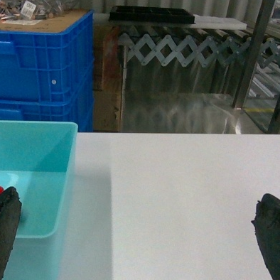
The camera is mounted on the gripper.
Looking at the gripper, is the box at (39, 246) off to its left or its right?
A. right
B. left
B.

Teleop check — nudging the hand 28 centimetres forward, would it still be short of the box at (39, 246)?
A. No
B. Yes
A.

